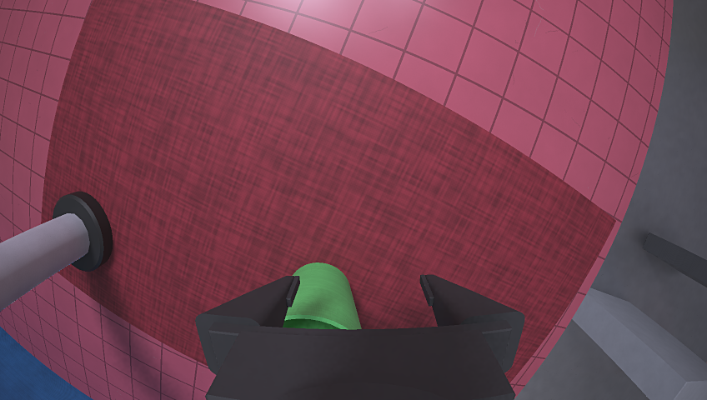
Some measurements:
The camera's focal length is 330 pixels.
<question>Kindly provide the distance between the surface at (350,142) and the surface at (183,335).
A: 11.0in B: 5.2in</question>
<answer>A</answer>
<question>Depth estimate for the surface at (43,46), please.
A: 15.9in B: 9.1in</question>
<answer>B</answer>
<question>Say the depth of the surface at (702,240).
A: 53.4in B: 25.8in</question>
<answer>A</answer>
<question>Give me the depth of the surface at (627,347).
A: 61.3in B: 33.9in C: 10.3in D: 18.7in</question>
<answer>B</answer>
